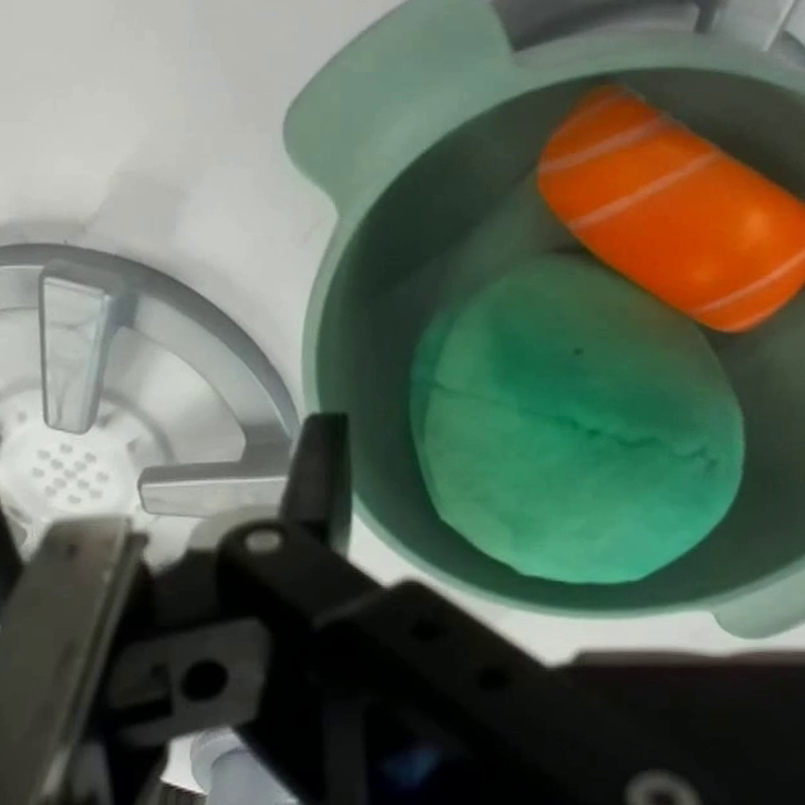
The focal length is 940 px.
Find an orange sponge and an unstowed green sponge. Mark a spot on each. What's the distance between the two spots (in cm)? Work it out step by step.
Orange sponge: at (679, 216), depth: about 16.7 cm
Unstowed green sponge: at (571, 396), depth: about 16.0 cm
Offset in the image plane: about 3.7 cm
Depth offset = 16.7 - 16.0 = 0.7 cm
Distance = sqrt(offset in the image plane^2 + depth offset^2) = sqrt(3.7^2 + 0.7^2) = 3.8 cm
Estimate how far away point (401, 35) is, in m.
0.14
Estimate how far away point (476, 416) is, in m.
0.17
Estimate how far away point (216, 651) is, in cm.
10.1
